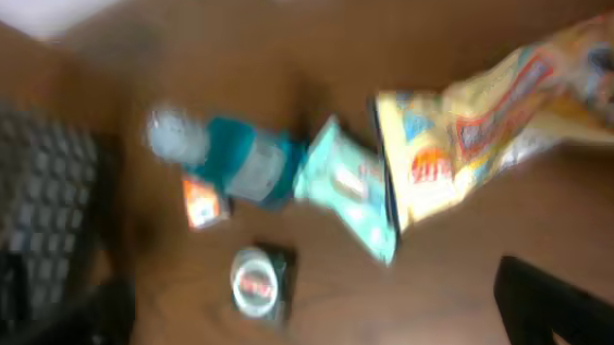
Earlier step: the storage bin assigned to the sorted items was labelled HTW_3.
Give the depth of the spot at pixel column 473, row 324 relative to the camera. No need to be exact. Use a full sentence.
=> Looking through the camera, the spot at pixel column 473, row 324 is about 11 inches away.
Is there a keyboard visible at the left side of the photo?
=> Yes, part of a dark keyboard is visible at the left side.
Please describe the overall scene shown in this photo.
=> The photo is a blurry view of a brown surface with several small items spread across it. A teal and white item with a pale cap, a teal packet and a shiny gold wrapper lie near the middle and right, with two smaller items closer to the left. Part of a dark keyboard appears at the left, and dark gripper fingers show at the lower corners.
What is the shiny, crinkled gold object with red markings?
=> A wrapper or snack packet.
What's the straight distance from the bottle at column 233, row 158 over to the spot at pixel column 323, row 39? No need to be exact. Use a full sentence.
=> The spot at pixel column 323, row 39 lies at a distance from the bottle at column 233, row 158 of about 8 inches.
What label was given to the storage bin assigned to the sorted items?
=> The storage bin was labelled HTW_3.
